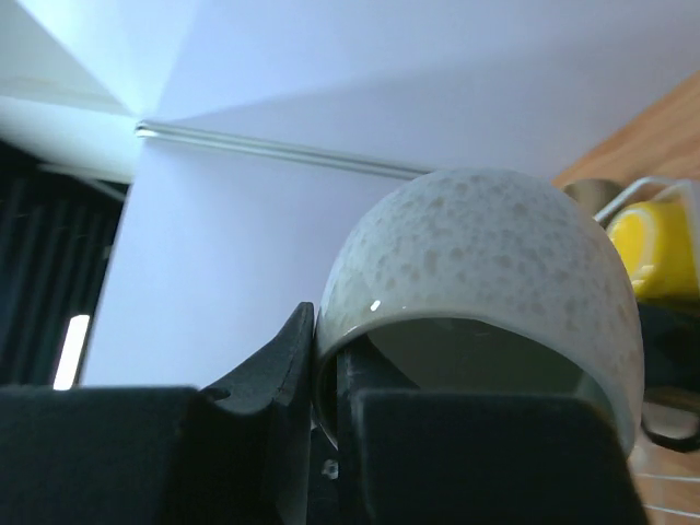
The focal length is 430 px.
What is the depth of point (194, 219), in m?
0.982
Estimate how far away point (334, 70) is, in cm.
65.5
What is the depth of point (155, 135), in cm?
100.8
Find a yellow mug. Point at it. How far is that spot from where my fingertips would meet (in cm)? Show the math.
Where the fingertips would meet: pixel (328, 315), depth ≈ 14.9 cm
Yellow mug: pixel (650, 232), depth ≈ 33.6 cm
Ahead = object depth - fingertip depth = 33.6 - 14.9 = 18.7 cm
Right of the fingertips ≈ 24.9 cm
Down from the fingertips ≈ -4.1 cm
Straight-line distance = √(ahead² + right² + down²) = √(18.7² + 24.9² + (-4.1)²) = 31.4 cm
